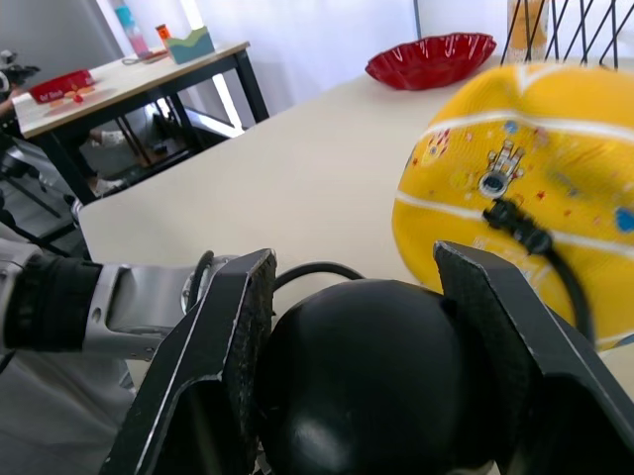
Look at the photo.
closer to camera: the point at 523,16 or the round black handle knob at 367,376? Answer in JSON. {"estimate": "round black handle knob at 367,376"}
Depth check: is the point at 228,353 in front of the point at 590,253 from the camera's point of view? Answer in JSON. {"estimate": true}
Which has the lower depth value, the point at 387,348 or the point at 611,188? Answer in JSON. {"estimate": "point at 387,348"}
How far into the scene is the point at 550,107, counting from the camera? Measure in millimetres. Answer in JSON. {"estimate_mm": 204}
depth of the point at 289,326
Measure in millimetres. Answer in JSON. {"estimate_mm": 81}
